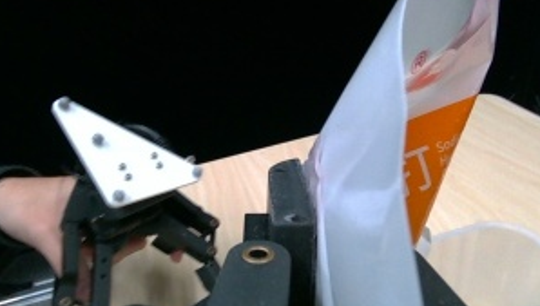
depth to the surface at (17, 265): 1201 mm
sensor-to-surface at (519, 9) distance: 1133 mm
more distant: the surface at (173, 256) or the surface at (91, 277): the surface at (173, 256)
